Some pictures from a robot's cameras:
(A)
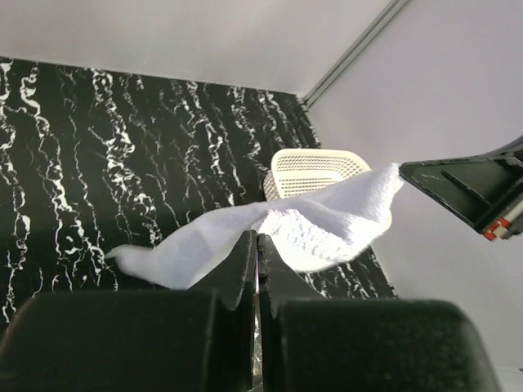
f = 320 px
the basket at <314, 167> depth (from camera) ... 87.4 cm
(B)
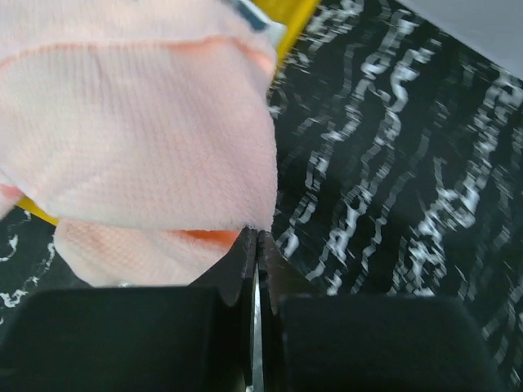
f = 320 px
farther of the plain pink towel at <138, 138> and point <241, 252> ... the plain pink towel at <138, 138>
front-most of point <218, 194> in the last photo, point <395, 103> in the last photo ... point <218, 194> in the last photo
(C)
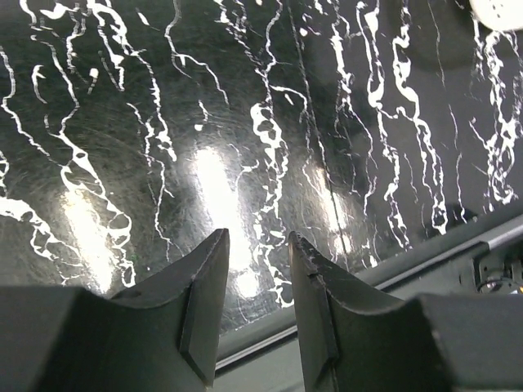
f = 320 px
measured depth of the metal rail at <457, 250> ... 40.8 cm
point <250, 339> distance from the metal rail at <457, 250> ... 28.8 cm
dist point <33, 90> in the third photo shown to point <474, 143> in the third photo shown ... 46.0 cm
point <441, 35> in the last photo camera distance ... 35.4 cm
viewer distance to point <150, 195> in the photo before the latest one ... 16.9 cm
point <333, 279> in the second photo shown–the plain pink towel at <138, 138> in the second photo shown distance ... 28.0 cm
